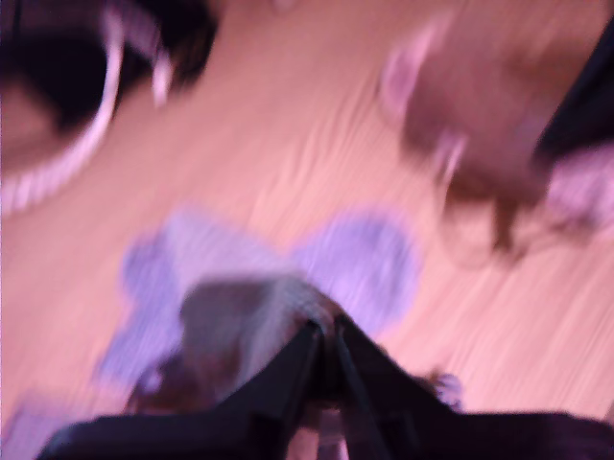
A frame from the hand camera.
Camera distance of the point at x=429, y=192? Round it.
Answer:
Approximately 13 inches.
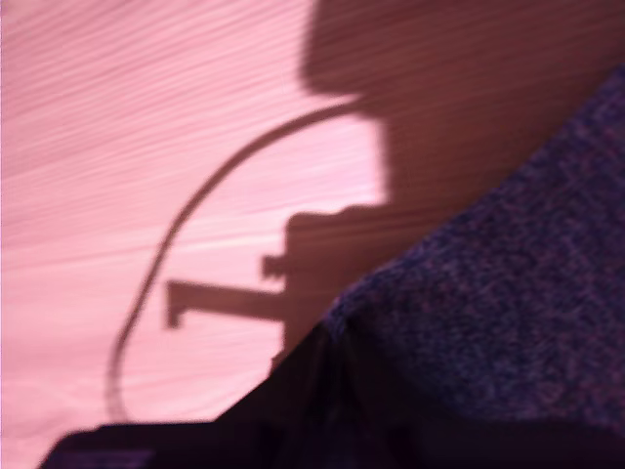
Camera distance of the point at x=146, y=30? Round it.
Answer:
Approximately 6 inches.
